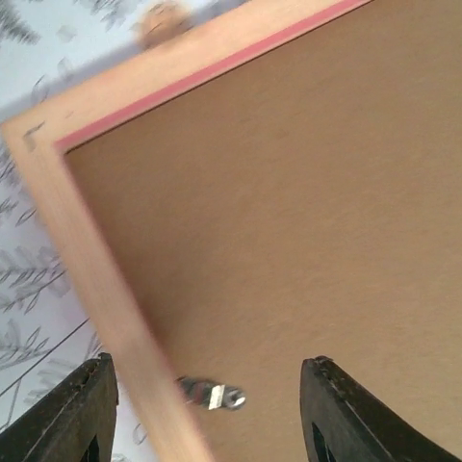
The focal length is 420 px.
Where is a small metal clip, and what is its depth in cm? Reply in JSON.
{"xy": [211, 395], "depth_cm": 13.9}
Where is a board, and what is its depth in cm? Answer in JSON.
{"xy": [344, 209], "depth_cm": 14.7}
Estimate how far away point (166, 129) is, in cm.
15.2
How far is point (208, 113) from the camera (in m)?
0.153
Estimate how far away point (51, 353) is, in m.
0.150
